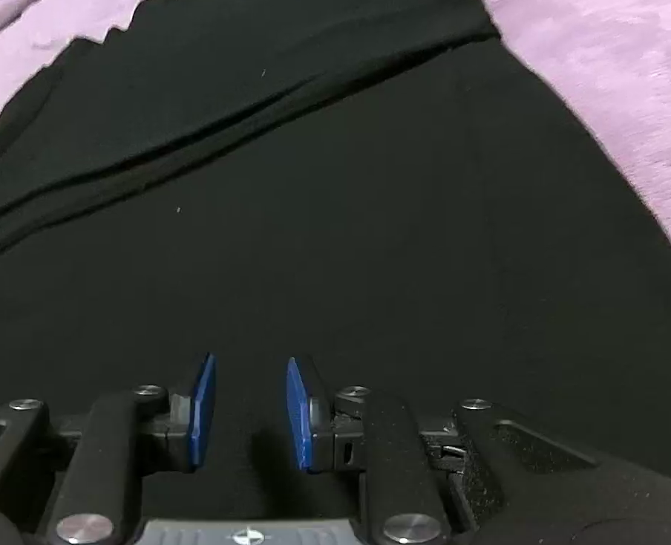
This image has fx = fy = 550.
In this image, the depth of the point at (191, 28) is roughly 348 millimetres.
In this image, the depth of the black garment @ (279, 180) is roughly 237 millimetres.
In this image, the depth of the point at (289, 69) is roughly 278 millimetres.
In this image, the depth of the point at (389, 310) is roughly 184 millimetres.
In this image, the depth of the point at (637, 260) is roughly 155 millimetres.
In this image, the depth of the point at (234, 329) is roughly 205 millimetres.
